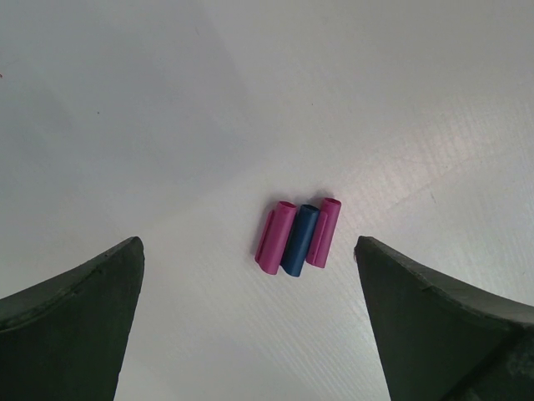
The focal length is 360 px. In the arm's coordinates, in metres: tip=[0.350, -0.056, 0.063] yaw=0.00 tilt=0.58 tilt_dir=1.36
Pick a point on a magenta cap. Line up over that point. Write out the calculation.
Magenta cap: pixel (278, 223)
Spot straight below the gripper: (238, 204)
Gap right in the picture ≈ 0.021 m
Gap up in the picture ≈ -0.009 m
Picture right, in the arm's axes = (cos(yaw), sin(yaw)) = (cos(0.00), sin(0.00)) = (1.000, 0.000)
Picture up, in the arm's axes = (-sin(yaw), cos(yaw)) = (0.000, 1.000)
Move = gap right * picture right + gap up * picture up = 0.021 * (1.000, 0.000) + (-0.009) * (0.000, 1.000) = (0.021, -0.009) m
Target = tip + move = (0.350, -0.056) + (0.021, -0.009) = (0.371, -0.065) m
Length of the move = sqrt(0.021^2 + (-0.009)^2) = 0.023 m
Lined up already (within 0.02 m)? 0.023 >= 0.02, so no
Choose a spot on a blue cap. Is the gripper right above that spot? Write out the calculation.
Blue cap: pixel (308, 215)
Spot straight below the gripper: (238, 204)
Gap right in the picture ≈ 0.038 m
Gap up in the picture ≈ -0.005 m
Picture right, in the arm's axes = (cos(yaw), sin(yaw)) = (cos(0.00), sin(0.00)) = (1.000, 0.000)
Picture up, in the arm's axes = (-sin(yaw), cos(yaw)) = (0.000, 1.000)
Move = gap right * picture right + gap up * picture up = 0.038 * (1.000, 0.000) + (-0.005) * (0.000, 1.000) = (0.038, -0.005) m
Target = tip + move = (0.350, -0.056) + (0.038, -0.005) = (0.388, -0.061) m
Length of the move = sqrt(0.038^2 + (-0.005)^2) = 0.038 m
Lined up (within 0.02 m)? 0.038 >= 0.02, so no
